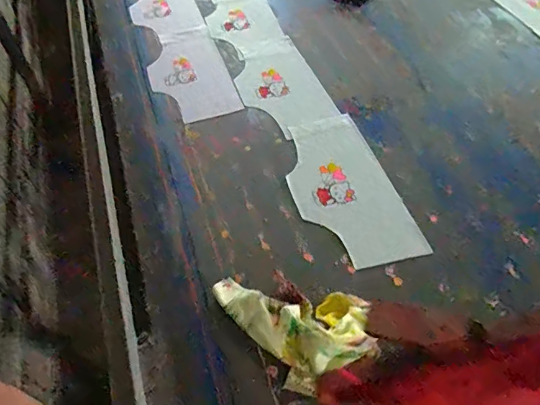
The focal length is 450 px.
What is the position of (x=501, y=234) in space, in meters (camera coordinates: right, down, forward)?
(0.325, 0.045, 0.643)

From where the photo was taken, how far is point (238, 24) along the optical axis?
1.008 meters

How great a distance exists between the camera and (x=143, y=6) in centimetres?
106.5

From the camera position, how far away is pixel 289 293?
0.599 m

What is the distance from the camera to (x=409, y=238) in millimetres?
649

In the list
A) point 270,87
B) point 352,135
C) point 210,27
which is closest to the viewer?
point 352,135

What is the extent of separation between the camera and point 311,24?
103.4 cm

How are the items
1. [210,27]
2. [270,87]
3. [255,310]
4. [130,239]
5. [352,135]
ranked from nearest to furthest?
1. [255,310]
2. [130,239]
3. [352,135]
4. [270,87]
5. [210,27]

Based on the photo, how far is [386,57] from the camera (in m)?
0.911

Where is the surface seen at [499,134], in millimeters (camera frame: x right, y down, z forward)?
(384, -114, 764)

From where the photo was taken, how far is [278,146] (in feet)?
2.547

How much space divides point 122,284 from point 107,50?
0.585 meters

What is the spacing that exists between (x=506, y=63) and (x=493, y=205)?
0.373 meters

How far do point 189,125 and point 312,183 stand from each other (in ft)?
0.868

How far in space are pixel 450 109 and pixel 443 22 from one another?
11.51 inches

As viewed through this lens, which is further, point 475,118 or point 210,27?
point 210,27

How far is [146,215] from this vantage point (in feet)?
2.327

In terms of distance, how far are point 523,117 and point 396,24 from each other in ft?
1.142

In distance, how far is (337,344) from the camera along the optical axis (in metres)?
0.506

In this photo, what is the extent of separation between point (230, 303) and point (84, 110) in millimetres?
484

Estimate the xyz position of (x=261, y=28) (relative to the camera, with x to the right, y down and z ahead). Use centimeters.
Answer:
(-2.0, -38.8, 99.3)

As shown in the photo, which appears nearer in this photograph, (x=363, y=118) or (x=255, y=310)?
(x=255, y=310)
